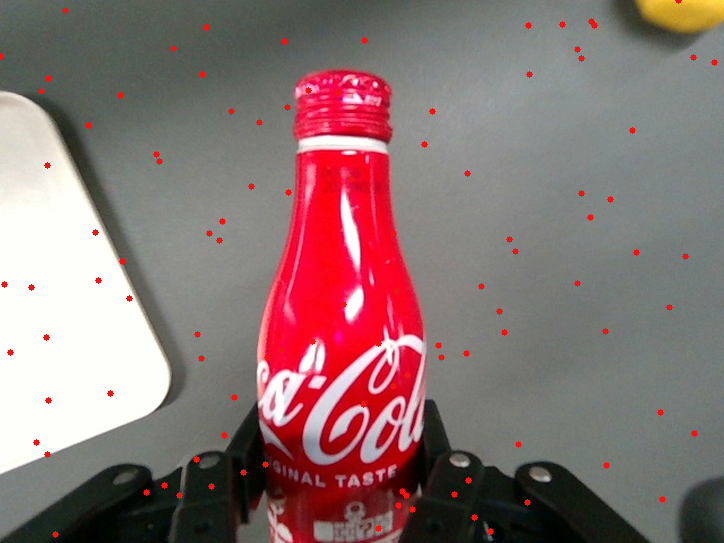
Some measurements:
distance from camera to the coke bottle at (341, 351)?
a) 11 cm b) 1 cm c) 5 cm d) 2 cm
a
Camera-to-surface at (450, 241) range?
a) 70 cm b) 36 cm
b
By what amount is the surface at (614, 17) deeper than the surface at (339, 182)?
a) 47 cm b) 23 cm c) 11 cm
b
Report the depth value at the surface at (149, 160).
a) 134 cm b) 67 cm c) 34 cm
c
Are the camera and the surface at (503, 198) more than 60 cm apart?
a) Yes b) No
b
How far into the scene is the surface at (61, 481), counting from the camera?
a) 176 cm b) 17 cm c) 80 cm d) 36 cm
d
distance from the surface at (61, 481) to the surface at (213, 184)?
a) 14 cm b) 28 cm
b
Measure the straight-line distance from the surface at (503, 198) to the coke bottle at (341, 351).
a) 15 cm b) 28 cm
b
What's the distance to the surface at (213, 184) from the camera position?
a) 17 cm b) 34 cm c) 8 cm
b
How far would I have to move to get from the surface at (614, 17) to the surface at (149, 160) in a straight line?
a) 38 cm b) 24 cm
a
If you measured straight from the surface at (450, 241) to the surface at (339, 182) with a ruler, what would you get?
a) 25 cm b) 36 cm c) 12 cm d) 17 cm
a
